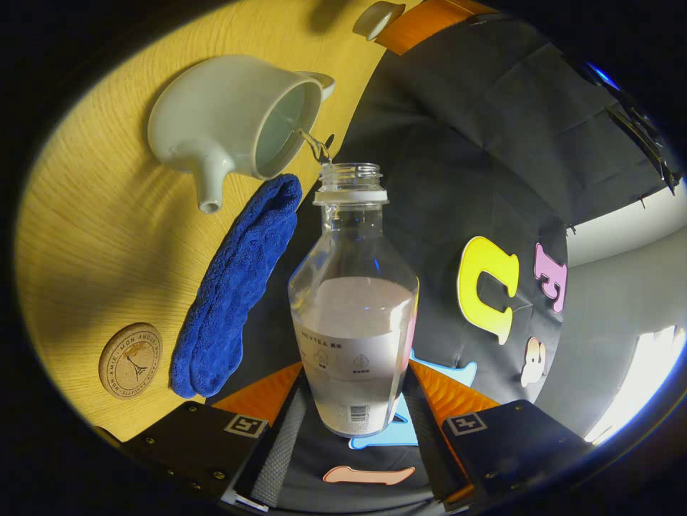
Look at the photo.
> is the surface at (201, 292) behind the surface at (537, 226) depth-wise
no
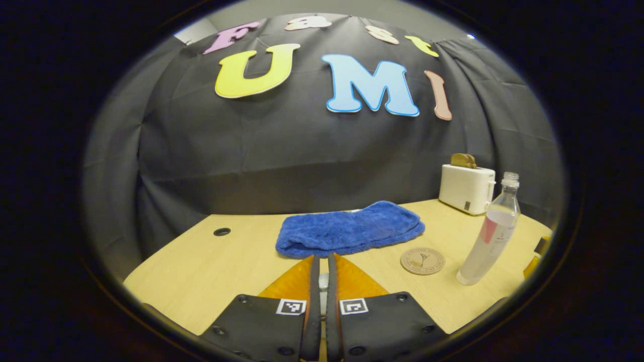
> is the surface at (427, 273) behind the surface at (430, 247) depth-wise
no
